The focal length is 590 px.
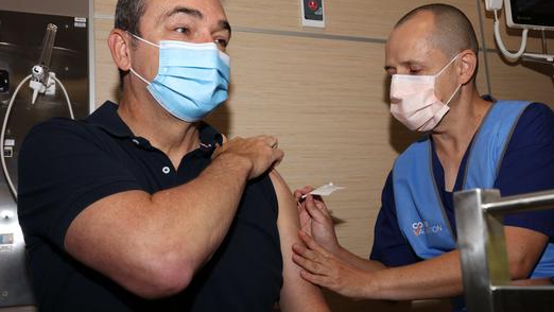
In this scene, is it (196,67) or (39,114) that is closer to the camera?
(196,67)

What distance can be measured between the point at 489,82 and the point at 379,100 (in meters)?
0.51

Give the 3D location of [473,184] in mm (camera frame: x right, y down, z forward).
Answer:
(547, 78, 1609)

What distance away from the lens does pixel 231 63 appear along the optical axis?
77.0 inches

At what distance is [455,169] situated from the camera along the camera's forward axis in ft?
5.67

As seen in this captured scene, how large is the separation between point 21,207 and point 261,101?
0.94m

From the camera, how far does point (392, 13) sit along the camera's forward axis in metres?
2.22

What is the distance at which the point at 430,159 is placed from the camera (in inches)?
70.9

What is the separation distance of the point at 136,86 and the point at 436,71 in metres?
0.88

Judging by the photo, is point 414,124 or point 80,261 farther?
point 414,124

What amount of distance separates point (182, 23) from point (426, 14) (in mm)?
799

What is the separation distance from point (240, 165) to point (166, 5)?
49 centimetres

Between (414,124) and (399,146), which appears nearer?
(414,124)

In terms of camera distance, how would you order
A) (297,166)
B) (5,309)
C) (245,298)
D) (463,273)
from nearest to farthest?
1. (463,273)
2. (245,298)
3. (5,309)
4. (297,166)

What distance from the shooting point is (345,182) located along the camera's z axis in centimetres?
206

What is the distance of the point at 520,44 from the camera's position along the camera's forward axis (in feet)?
8.02

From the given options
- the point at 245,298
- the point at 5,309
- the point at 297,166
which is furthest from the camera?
the point at 297,166

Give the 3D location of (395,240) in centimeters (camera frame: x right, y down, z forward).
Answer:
(37, 27, 185)

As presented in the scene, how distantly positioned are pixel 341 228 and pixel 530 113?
75cm

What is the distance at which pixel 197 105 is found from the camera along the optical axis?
56.7 inches

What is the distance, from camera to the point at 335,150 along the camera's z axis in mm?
2058

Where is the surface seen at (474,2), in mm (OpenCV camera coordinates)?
(822, -637, 2389)

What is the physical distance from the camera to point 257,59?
200cm
